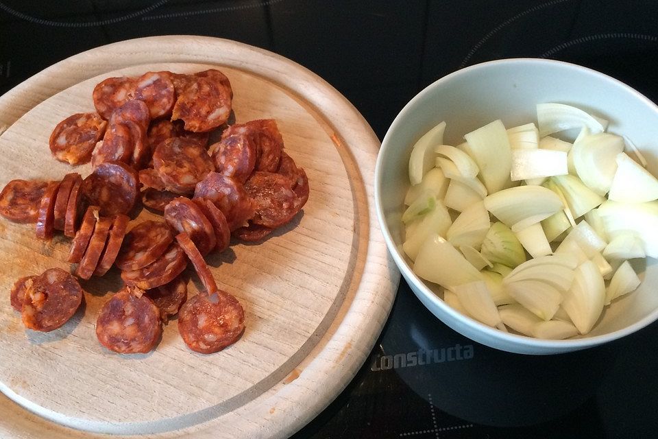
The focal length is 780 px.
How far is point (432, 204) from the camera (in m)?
0.40
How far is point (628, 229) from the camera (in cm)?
39.2
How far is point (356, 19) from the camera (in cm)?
55.1
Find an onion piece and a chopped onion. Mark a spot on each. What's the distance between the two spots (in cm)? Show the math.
Onion piece: at (523, 204), depth ≈ 39.7 cm
Chopped onion: at (491, 154), depth ≈ 41.1 cm
Difference across the image ≈ 3.0 cm
Depth difference = 41.1 - 39.7 = 1.4 cm
Total distance = √(difference across the image² + depth difference²) = √(3.0² + 1.4²) = 3.3 cm
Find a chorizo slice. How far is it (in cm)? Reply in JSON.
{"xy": [129, 322], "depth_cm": 40.4}
